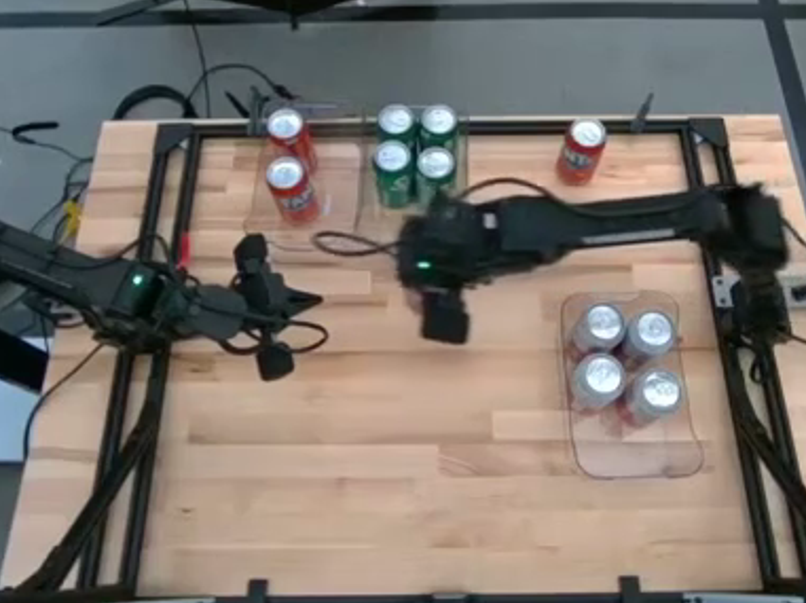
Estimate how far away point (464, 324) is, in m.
0.839
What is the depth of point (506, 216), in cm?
71.1
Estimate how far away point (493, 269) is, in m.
0.708
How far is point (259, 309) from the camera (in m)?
0.804
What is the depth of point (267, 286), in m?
0.801
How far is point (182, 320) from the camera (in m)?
0.735
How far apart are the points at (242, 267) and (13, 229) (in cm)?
24.7
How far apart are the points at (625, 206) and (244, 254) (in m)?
0.486
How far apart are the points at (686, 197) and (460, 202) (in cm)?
29.9
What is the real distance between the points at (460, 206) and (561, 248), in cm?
21.3
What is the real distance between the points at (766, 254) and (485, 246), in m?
0.283
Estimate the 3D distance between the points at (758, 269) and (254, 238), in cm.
59.8
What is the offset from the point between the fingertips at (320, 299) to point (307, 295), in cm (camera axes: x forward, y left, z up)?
-1.8, 1.4, 0.8
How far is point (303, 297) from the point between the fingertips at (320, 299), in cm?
3.1
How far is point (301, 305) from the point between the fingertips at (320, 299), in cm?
3.8
